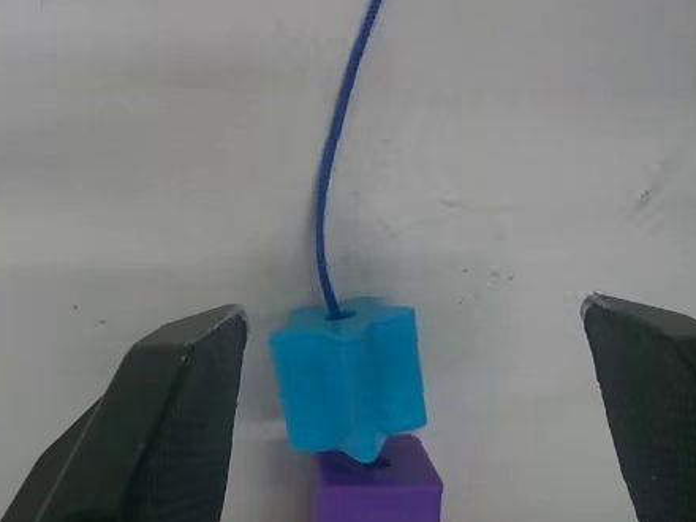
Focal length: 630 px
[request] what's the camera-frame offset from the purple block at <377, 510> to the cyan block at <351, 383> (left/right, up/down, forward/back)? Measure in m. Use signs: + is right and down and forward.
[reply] -0.006, -0.029, -0.007
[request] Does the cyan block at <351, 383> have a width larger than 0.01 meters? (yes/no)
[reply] Yes
